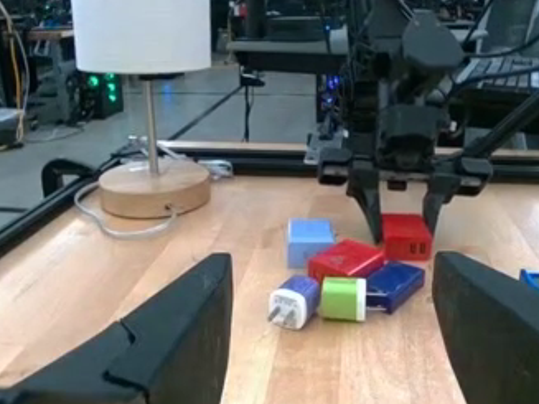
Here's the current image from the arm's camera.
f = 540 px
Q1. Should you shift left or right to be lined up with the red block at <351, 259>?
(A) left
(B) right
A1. (B) right

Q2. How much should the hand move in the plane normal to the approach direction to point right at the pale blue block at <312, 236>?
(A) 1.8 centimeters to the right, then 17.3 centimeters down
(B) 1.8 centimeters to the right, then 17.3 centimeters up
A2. (A) 1.8 centimeters to the right, then 17.3 centimeters down

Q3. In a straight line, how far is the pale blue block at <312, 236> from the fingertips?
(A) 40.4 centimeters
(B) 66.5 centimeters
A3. (A) 40.4 centimeters

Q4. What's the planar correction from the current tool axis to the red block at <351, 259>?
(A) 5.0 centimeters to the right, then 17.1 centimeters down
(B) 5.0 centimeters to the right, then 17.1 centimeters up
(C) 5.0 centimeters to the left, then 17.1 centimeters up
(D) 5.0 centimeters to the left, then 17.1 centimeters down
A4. (A) 5.0 centimeters to the right, then 17.1 centimeters down

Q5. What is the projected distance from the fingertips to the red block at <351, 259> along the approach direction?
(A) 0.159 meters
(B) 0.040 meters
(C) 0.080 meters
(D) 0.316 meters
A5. (D) 0.316 meters

